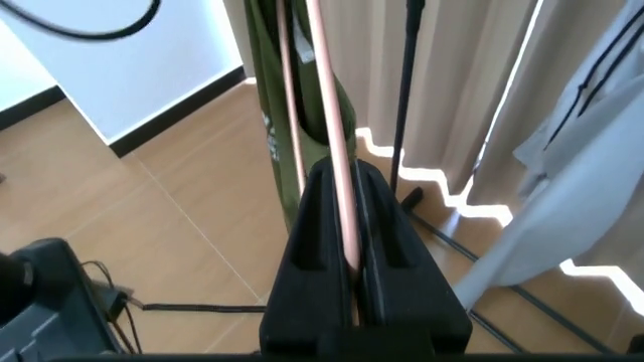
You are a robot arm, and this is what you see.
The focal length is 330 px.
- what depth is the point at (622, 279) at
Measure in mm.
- 884 mm
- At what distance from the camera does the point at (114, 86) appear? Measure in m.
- 1.438 m
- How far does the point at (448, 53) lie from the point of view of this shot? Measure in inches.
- 29.4 in
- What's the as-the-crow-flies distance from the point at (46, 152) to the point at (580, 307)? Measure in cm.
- 230.0 cm
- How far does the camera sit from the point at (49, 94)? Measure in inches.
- 74.0 in
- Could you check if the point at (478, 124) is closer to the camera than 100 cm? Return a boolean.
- True
